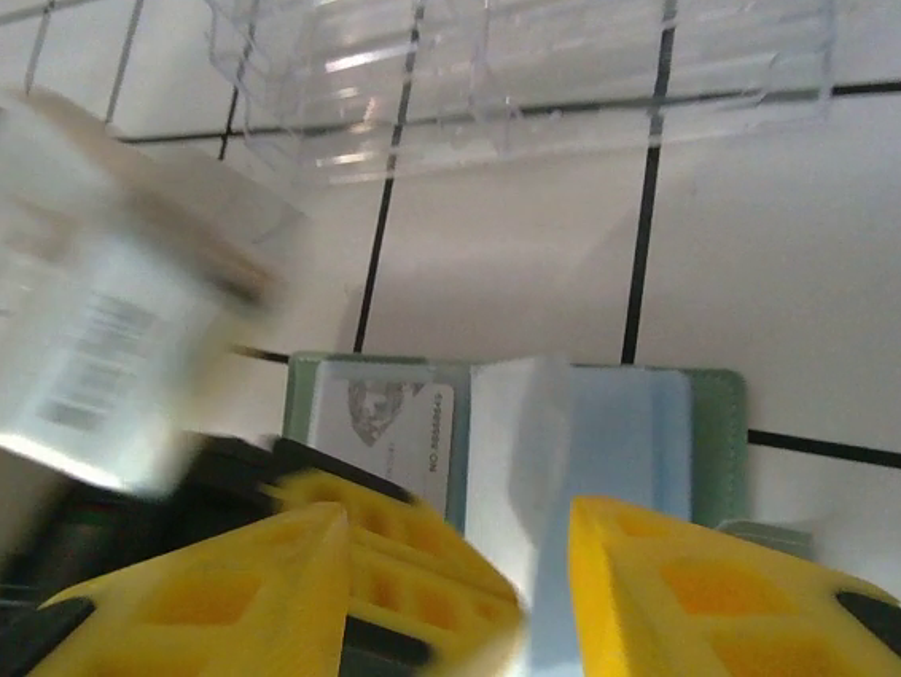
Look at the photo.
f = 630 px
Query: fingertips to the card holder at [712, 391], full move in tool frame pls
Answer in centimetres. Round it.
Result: 7 centimeters to the right, 3 centimeters down, 8 centimeters forward
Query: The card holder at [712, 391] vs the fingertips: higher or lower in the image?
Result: higher
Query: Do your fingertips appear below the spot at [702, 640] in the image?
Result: no
